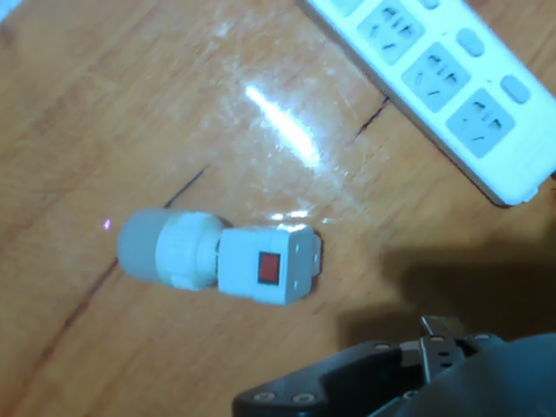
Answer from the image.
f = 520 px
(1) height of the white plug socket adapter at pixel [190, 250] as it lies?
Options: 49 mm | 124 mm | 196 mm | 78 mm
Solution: 78 mm
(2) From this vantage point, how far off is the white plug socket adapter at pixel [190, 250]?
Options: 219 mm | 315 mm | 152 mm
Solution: 315 mm
